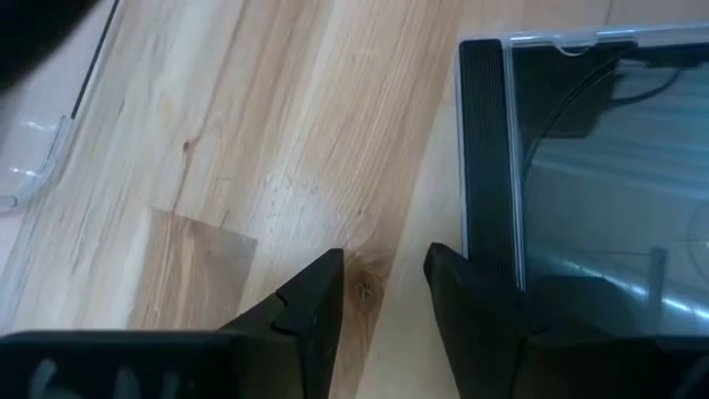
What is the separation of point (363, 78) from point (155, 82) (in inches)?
2.65

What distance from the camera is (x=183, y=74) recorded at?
0.113 meters

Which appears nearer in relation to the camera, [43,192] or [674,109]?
[674,109]

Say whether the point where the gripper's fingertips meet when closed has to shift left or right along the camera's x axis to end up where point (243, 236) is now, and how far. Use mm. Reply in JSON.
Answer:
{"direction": "left", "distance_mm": 45}

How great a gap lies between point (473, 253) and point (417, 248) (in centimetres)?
1.5

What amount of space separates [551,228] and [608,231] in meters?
0.013

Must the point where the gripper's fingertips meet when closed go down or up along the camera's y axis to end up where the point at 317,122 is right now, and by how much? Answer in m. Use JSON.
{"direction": "up", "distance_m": 0.043}

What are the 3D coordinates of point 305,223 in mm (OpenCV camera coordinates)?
(-15, 6, 106)

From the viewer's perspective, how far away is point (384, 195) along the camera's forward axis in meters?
0.098

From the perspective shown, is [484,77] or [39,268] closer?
[484,77]

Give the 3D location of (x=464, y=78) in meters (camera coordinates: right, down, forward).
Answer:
(0.028, -0.033, 0.095)

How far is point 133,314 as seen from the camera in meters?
0.112

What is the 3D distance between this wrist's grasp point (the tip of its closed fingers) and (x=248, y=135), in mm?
59

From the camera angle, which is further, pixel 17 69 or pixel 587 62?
pixel 17 69

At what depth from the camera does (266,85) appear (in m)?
0.110

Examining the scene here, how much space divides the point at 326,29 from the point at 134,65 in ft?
0.209

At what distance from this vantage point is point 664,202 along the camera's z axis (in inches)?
3.38

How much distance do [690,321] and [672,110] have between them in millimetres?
51

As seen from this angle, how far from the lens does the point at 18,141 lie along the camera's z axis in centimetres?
11.9

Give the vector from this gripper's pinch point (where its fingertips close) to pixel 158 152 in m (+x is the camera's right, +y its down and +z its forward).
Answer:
(-0.073, -0.035, 0.004)

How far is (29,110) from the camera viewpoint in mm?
119

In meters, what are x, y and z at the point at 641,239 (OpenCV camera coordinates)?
(0.069, 0.009, 0.086)

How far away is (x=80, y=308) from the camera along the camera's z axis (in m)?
0.115

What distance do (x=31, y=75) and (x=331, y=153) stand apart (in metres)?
0.107

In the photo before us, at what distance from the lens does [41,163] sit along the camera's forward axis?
118 mm
